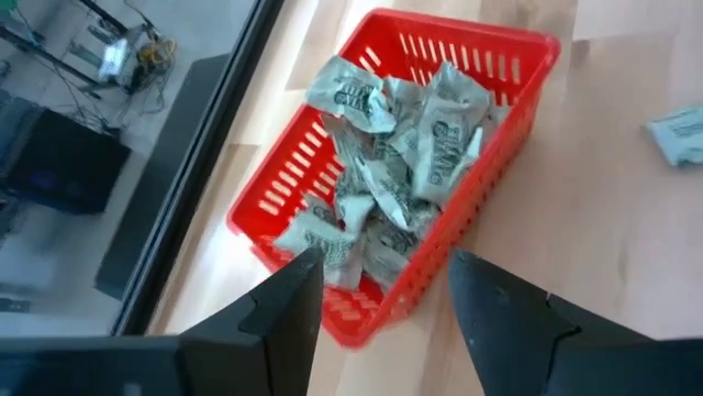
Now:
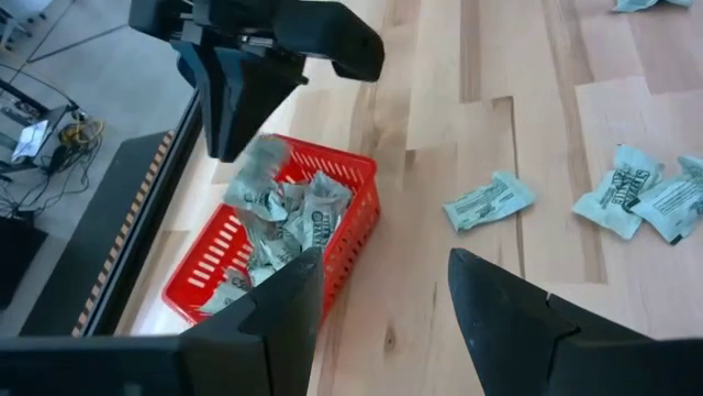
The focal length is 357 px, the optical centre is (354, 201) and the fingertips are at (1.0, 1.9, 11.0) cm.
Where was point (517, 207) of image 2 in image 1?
out of view
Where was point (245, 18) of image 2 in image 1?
out of view
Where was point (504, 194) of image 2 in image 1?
out of view
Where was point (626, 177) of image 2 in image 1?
out of view
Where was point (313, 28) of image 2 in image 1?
out of view
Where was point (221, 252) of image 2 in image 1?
[300, 172]
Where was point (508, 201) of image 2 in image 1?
out of view
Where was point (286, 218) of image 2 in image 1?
[392, 129]
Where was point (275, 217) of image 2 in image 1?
[376, 127]
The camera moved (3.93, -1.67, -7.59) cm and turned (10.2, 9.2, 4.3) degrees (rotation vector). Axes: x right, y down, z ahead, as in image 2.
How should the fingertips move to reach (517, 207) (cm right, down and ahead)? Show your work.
In image 1: out of view, so can't triangulate
Depth ≈ 23.7 cm
Right of the camera = (x - centre x) * depth / focal length = (517 - 354) * 23.7 / 357 = 10.8 cm
Down from the camera = (y - centre y) * depth / focal length = (207 - 201) * 23.7 / 357 = 0.4 cm
From the fingertips = (right, down, depth) - fingertips = (10.8, 0.4, 23.7) - (1.0, 1.9, 11.0) = (9.8, -1.5, 12.7) cm
Between the fingers? no
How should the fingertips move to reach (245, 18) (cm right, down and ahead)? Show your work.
In image 1: out of view, so can't triangulate
Depth ≈ 21.4 cm
Right of the camera = (x - centre x) * depth / focal length = (245 - 354) * 21.4 / 357 = -6.5 cm
Down from the camera = (y - centre y) * depth / focal length = (18 - 201) * 21.4 / 357 = -11.0 cm
From the fingertips = (right, down, depth) - fingertips = (-6.5, -11.0, 21.4) - (1.0, 1.9, 11.0) = (-7.5, -12.9, 10.4) cm
Between the fingers? no
